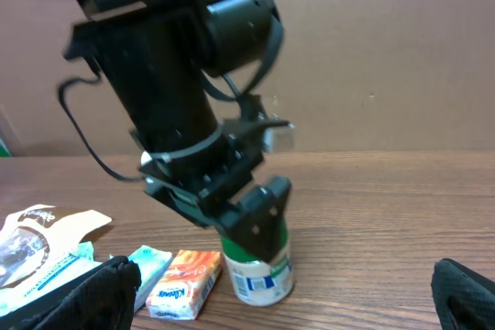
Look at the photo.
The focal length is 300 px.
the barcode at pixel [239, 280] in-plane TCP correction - Left by 49 millimetres; down by 147 millimetres.
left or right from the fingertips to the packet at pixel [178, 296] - Left.
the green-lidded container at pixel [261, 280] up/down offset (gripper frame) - Down by 144 millimetres.
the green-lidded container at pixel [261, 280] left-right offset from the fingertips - Left by 28 millimetres.
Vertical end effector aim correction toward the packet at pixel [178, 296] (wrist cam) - Down.
